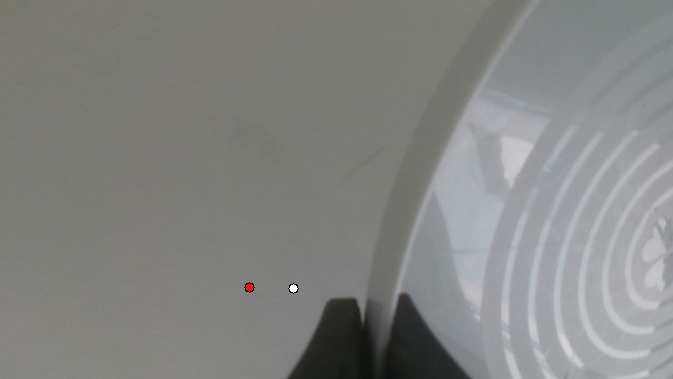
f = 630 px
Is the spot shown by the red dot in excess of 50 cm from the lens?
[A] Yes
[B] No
B
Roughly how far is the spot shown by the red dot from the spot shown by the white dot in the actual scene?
1.5 cm
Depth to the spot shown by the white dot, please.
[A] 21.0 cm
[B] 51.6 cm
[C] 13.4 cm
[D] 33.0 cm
A
